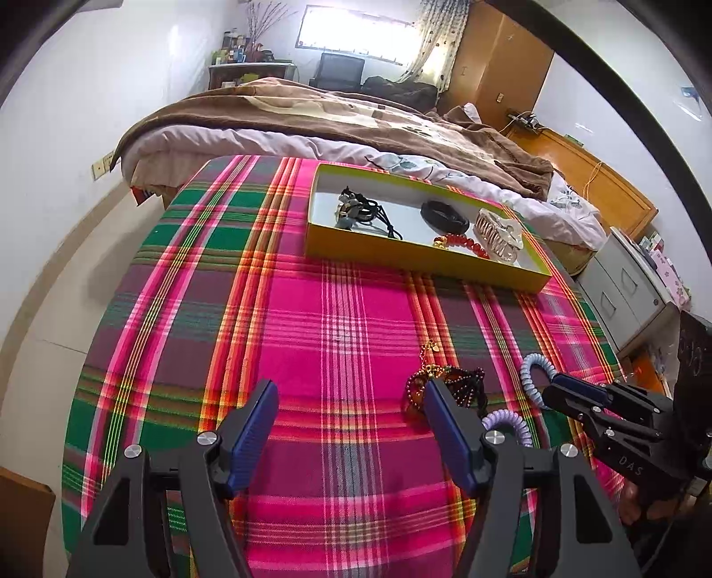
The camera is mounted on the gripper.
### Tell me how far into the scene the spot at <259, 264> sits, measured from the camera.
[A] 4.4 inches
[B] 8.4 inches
[B] 8.4 inches

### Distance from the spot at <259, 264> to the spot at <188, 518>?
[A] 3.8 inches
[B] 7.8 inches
[B] 7.8 inches

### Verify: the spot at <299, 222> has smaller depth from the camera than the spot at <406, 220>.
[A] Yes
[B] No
[A] Yes

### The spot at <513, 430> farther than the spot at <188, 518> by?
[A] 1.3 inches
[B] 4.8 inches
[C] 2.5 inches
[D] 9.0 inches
[B] 4.8 inches

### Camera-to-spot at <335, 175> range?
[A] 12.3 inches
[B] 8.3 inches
[A] 12.3 inches

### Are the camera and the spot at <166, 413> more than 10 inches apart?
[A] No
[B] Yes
[A] No

